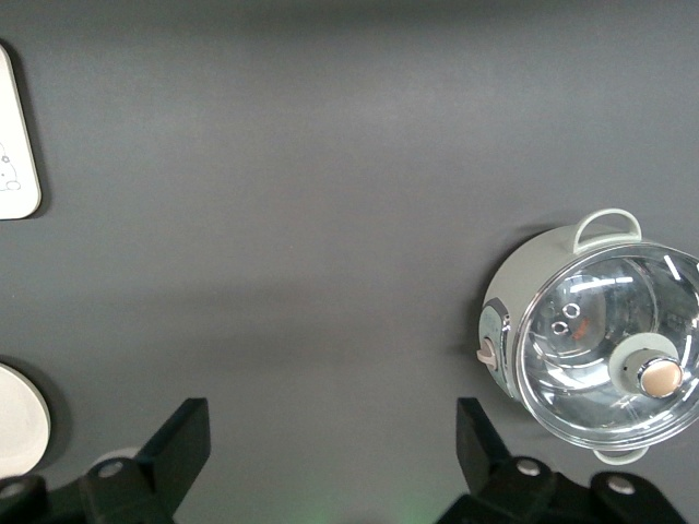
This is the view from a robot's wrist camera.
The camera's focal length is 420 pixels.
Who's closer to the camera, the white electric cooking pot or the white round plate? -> the white electric cooking pot
